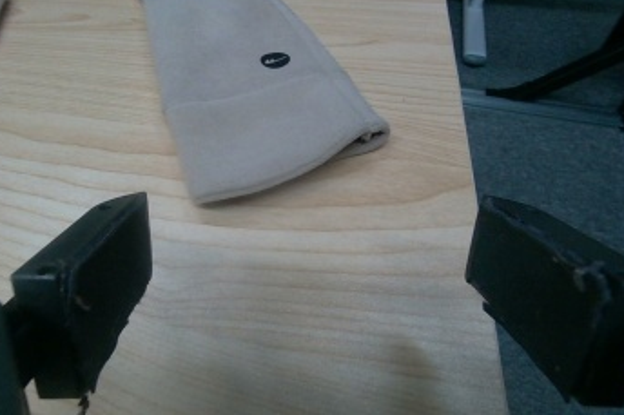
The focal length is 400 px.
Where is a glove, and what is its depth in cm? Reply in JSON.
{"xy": [269, 111], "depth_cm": 17.3}
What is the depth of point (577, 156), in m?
0.991
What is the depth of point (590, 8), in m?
1.499
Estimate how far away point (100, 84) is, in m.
0.203
